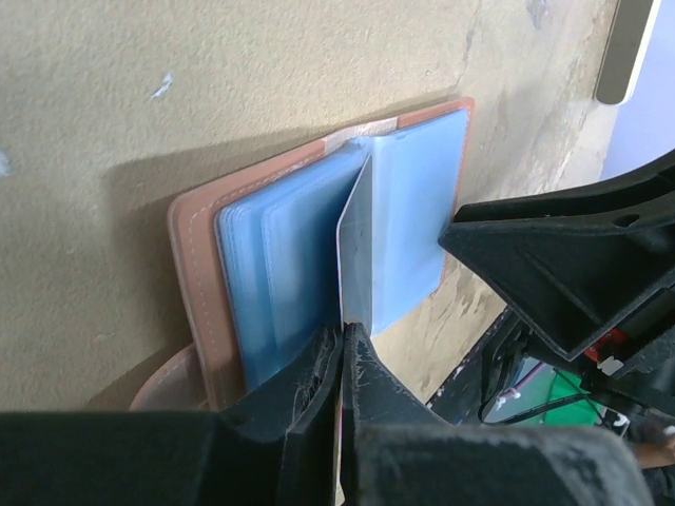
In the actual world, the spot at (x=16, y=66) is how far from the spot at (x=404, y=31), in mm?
124 mm

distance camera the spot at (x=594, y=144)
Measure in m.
0.488 m

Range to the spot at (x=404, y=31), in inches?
6.5 in

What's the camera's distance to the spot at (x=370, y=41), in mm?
152 mm

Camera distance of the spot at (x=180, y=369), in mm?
134 mm

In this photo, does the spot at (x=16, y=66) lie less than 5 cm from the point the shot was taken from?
no

